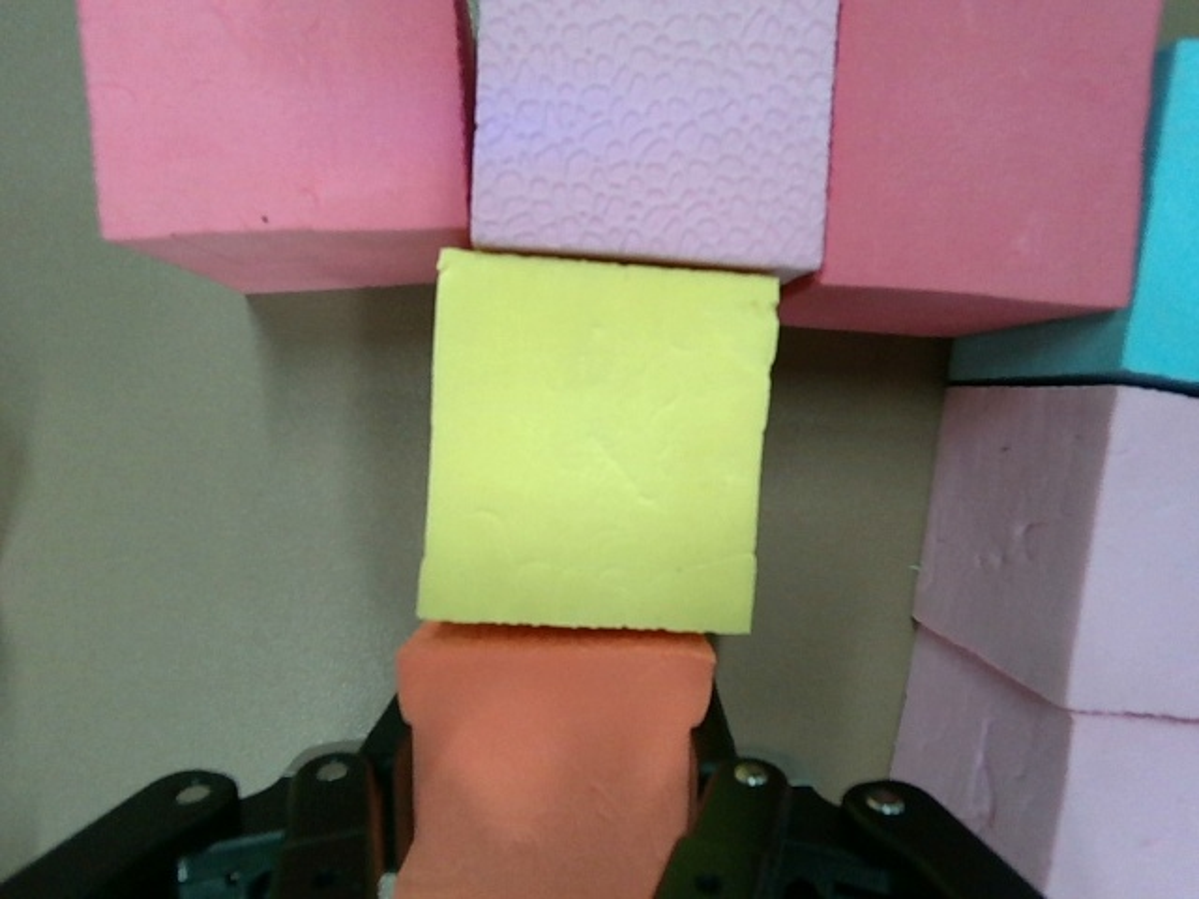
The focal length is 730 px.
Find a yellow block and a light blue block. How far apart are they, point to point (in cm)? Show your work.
Yellow block: at (602, 388), depth ≈ 12.5 cm
Light blue block: at (1147, 341), depth ≈ 13.5 cm
Offset across the image ≈ 10.2 cm
Depth offset = 13.5 − 12.5 = 1.0 cm
Total distance = √(offset across the image² + depth offset²) = √(10.2² + 1.0²) = 10.2 cm
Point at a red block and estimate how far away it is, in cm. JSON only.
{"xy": [988, 120], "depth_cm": 12.7}
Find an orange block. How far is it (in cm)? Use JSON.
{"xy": [551, 735], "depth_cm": 12.7}
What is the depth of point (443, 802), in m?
0.13
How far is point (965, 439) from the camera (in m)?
0.18
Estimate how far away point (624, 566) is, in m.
0.13
